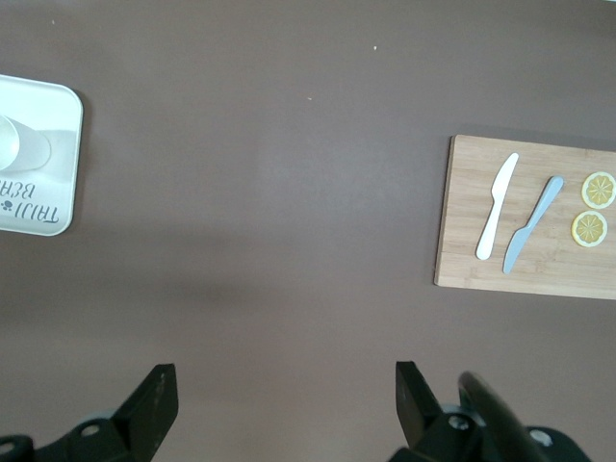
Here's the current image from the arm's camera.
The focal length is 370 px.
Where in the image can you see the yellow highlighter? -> The camera can't see the yellow highlighter from here.
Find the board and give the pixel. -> (462, 212)
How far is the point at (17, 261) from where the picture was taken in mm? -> 558 mm
